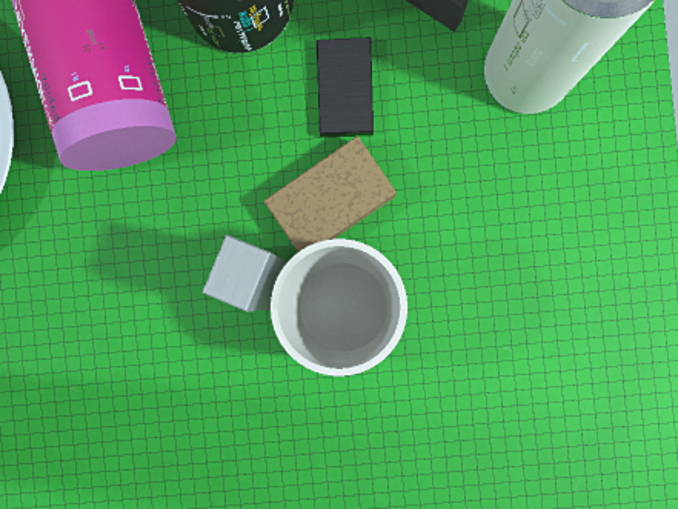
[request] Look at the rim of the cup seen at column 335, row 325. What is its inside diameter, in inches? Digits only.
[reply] 2.4
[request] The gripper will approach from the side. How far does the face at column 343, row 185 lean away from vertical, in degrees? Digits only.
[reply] 90
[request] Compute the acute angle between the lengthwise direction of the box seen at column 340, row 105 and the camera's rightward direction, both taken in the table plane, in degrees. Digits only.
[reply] 88
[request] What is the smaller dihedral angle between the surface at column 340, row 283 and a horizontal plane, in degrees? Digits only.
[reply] 0
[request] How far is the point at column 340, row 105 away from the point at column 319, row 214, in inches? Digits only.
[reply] 2.7
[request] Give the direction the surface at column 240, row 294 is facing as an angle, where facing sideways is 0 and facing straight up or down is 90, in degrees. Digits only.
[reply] 89
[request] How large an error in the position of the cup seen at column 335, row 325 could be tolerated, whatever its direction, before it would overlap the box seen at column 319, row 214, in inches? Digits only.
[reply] 0.2
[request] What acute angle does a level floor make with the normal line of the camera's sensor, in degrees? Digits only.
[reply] 85
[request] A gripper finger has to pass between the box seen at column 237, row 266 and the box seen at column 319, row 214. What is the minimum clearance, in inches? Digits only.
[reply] 0.3
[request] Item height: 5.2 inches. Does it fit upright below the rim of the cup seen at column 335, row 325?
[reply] No.
